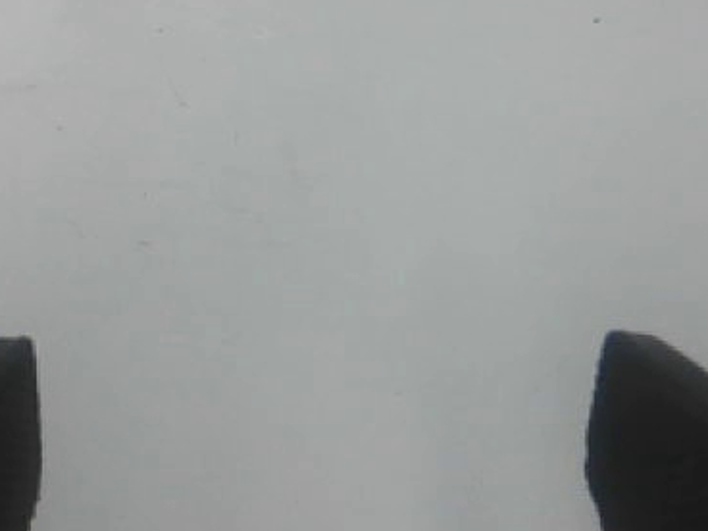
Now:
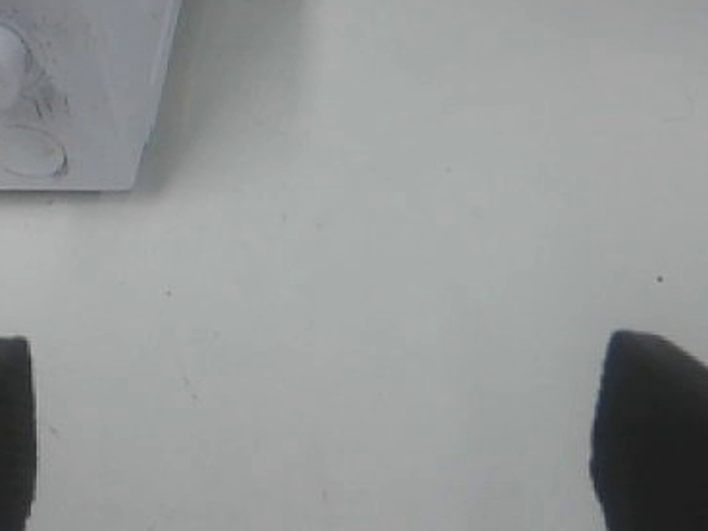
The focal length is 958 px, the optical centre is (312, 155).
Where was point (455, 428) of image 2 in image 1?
[410, 130]
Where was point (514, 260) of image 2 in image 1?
[470, 9]
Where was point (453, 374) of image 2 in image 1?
[410, 92]
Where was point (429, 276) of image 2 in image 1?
[394, 20]
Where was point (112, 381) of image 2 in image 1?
[110, 95]
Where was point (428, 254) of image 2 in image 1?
[393, 4]
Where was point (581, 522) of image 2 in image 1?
[515, 197]
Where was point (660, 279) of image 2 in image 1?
[599, 24]
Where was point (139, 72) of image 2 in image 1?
out of view
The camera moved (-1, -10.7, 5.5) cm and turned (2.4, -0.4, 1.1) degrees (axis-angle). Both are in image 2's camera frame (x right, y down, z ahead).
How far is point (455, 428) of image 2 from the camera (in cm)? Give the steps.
In image 1: (410, 130)
Lens distortion: small
With the camera's turn undone = (410, 130) rotated by (-2.4, 0.4, -1.1) degrees = (417, 168)
Parallax in y = 168 - 428 = -260 px
Pixels from centre = 168 - 155 = 13 px
Depth = (focal length * move down - pixels from centre * move ahead) / parallax = (958 * (-10.7) - 13 * 5.5) / (-260) = (-10250.6 - 71.5) / (-260) = -10322.1 / (-260) = 39.7 cm
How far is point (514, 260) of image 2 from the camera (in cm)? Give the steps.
In image 1: (470, 9)
Lens distortion: small
With the camera's turn undone = (470, 9) rotated by (-2.4, 0.4, -1.1) degrees = (474, 47)
Parallax in y = 47 - 260 = -213 px
Pixels from centre = 47 - 155 = -108 px
Depth = (focal length * move down - pixels from centre * move ahead) / parallax = (958 * (-10.7) - (-108) * 5.5) / (-213) = (-10250.6 - (-594)) / (-213) = -9656.6 / (-213) = 45.3 cm
